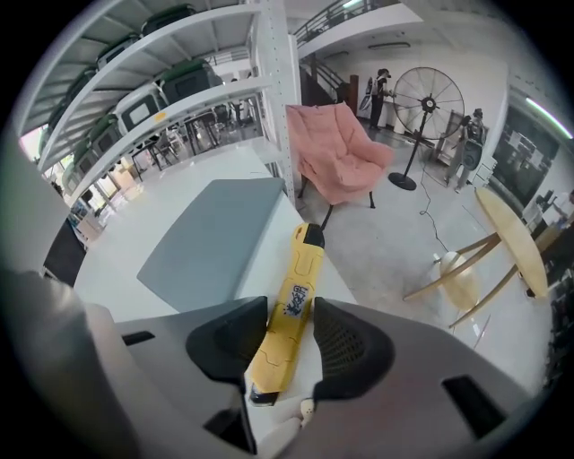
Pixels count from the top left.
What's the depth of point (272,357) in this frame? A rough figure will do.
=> 84 mm
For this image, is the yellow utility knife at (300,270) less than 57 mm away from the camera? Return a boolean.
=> false
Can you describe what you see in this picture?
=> A gripper is at a yellow utility knife over a white table with a grey mat, in a large room with metal shelves, a pink armchair, a standing fan and a wooden stool or table.
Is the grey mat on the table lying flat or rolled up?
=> Lying flat
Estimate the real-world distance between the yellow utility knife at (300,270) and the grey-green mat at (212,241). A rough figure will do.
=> 119 mm
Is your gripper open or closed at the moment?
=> My gripper is partly open, with its fingers on either side of a yellow tool.
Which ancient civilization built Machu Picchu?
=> The Inca
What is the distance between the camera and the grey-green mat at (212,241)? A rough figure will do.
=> 159 mm
